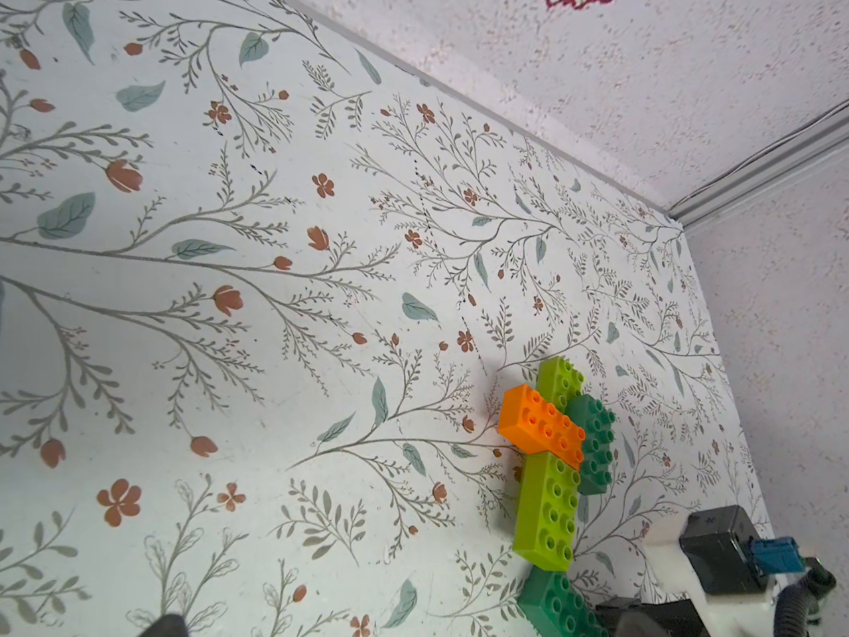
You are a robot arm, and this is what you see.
The orange brick @ (543, 426) left of the hand? Return a boolean. false
Relative to the gripper, is the lime green brick @ (547, 514) on the right or the left in this photo? right
Please determine whether the dark green brick @ (595, 438) exceeds 8 in in straight-line distance from the gripper's fingertips. Return a boolean. true
